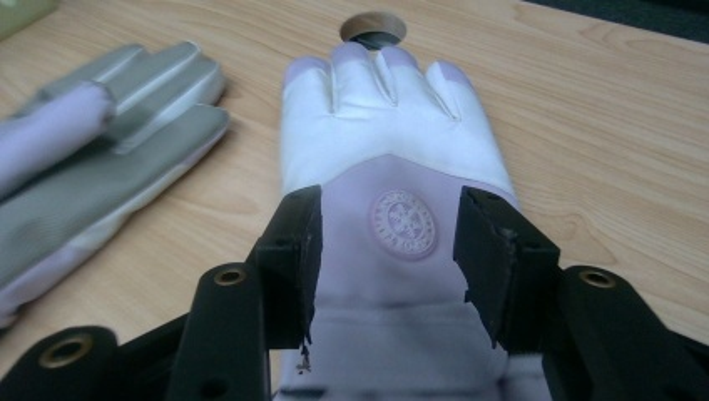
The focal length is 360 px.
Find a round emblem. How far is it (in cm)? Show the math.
Location: (402, 218)
Edge pixels: (372, 224), (433, 224)
Span in the image = 433 - 372 = 61 px
Actual span ≈ 2.5 cm
Depth = focal length × actual span / span in the image = 360 × 2.5 / 61 = 14.8 cm
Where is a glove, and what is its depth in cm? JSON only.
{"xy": [139, 96], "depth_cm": 21.4}
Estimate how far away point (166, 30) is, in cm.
28.8
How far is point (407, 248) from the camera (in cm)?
13.6
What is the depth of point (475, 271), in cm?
8.8
